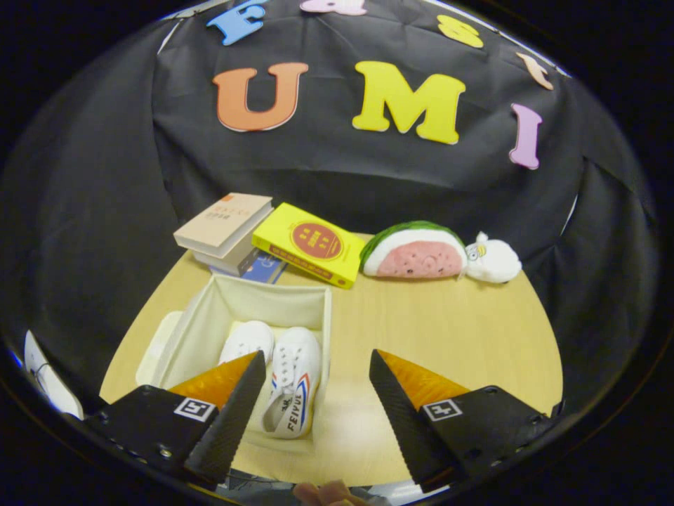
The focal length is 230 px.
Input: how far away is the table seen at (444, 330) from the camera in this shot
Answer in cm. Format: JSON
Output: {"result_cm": 44.2}
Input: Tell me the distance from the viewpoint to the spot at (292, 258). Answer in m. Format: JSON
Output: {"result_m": 0.522}
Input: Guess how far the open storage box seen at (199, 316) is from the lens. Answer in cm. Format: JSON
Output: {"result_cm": 28.5}
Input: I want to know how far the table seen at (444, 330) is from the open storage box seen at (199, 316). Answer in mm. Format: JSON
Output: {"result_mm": 488}
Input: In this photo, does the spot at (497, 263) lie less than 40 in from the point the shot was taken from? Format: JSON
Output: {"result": true}
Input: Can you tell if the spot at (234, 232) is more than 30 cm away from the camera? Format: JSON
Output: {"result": true}
